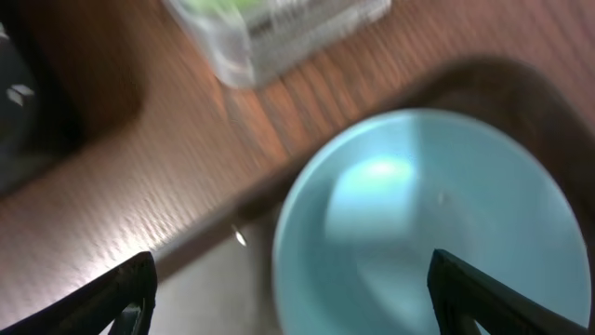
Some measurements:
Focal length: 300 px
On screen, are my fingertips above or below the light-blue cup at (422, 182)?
below
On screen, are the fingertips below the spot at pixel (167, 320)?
no
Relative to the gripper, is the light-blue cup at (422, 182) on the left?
no
